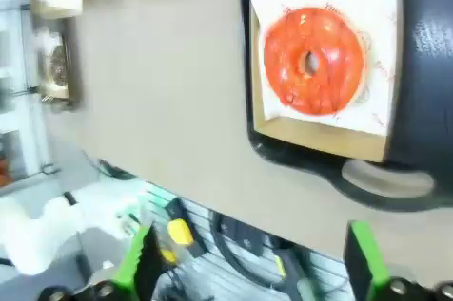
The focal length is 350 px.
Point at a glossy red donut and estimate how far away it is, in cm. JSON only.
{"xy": [314, 52], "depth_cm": 26.6}
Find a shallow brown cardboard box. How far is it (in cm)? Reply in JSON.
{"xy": [340, 141], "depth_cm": 27.9}
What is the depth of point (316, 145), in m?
0.287
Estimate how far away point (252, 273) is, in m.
0.670
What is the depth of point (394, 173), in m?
0.281
